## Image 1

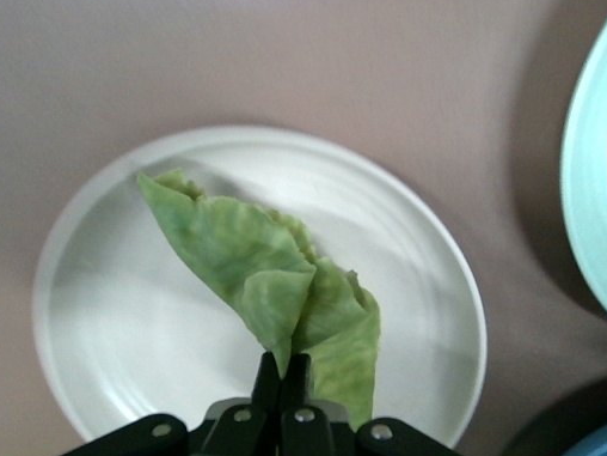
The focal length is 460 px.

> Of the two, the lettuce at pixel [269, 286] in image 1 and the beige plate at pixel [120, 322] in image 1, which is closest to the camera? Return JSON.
{"estimate": "lettuce"}
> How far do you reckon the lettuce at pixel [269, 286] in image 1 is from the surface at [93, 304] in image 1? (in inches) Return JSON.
{"estimate_in": 4.2}
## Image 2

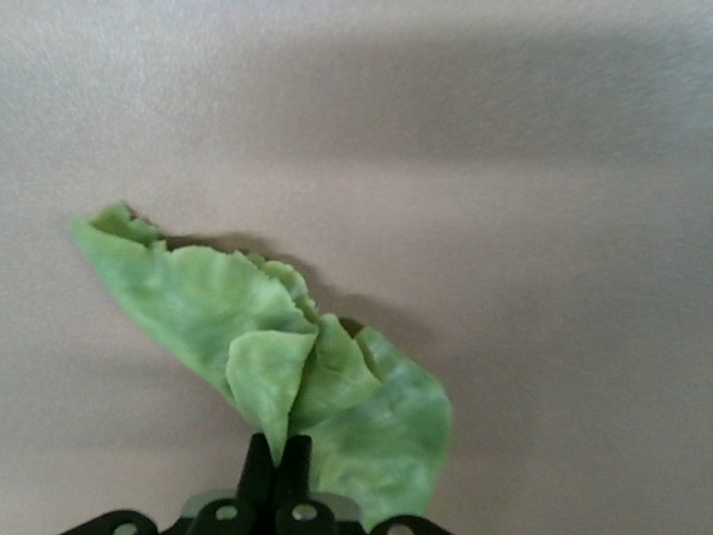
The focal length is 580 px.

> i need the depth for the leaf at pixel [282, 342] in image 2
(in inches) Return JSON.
{"estimate_in": 6.0}
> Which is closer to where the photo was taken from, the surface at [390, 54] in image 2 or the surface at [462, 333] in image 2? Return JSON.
{"estimate": "surface at [390, 54] in image 2"}
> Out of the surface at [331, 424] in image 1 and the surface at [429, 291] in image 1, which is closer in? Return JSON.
{"estimate": "surface at [331, 424] in image 1"}
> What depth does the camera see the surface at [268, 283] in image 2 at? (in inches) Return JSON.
{"estimate_in": 6.2}
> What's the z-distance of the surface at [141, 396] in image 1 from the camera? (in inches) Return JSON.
{"estimate_in": 9.1}
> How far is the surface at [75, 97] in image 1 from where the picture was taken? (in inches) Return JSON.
{"estimate_in": 7.8}
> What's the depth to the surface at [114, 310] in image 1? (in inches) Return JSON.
{"estimate_in": 8.6}
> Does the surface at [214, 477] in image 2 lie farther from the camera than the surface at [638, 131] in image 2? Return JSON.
{"estimate": true}
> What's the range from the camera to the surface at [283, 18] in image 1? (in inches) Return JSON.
{"estimate_in": 7.1}
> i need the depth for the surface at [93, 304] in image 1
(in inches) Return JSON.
{"estimate_in": 8.4}
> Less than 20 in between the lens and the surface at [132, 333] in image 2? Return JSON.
{"estimate": true}
